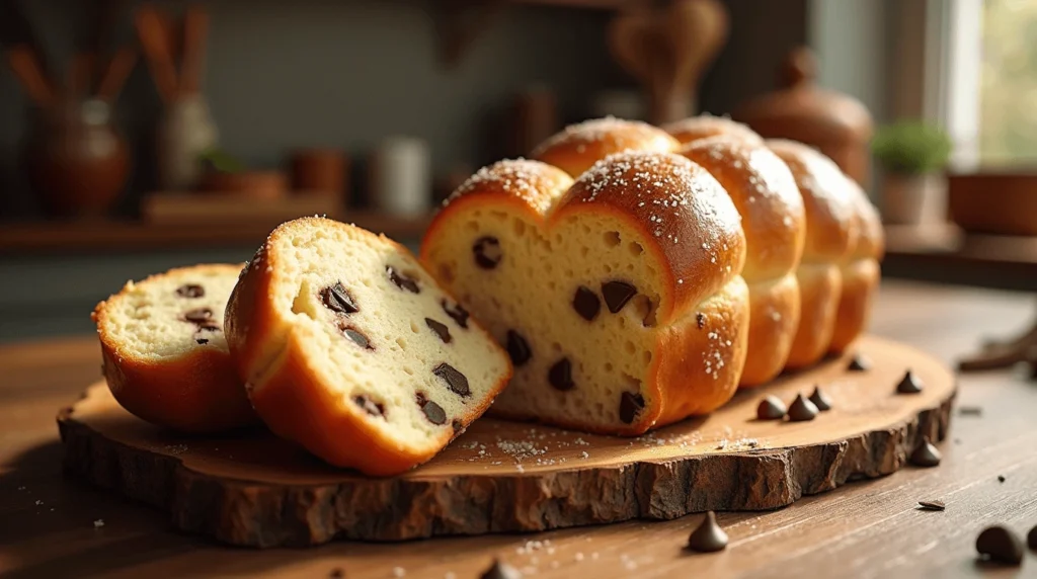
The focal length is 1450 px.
Please work out how wide the clay pot at (77, 159) is. I need it in feet. Answer: 0.4 ft
What's the span of the potted green plant at (911, 170) along its longest direction in feet? Answer: 0.4 ft
How far into the scene is the clay pot at (77, 159), counting from the camera in feet? Answer: 5.1 ft
